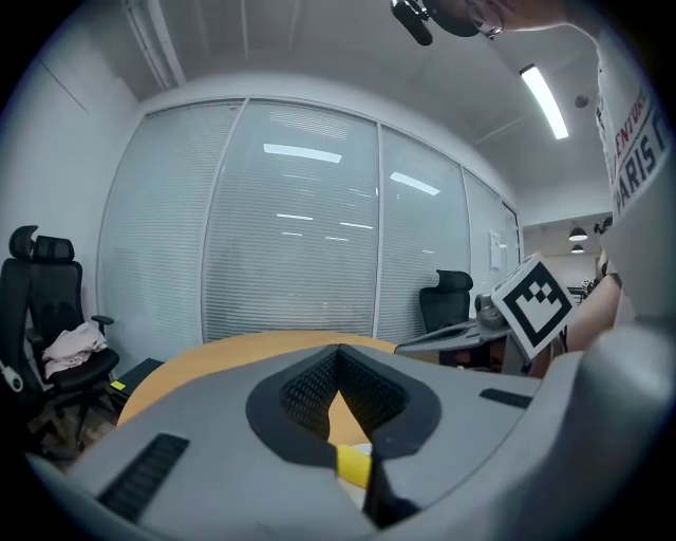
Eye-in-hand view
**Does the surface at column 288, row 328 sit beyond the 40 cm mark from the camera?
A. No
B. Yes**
B.

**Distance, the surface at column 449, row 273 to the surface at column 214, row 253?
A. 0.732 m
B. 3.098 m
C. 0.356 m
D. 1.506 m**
D.

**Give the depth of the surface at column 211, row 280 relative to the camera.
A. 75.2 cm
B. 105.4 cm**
A.

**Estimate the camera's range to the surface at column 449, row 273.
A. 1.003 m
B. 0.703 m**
A.

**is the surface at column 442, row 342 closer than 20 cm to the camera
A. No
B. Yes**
B.

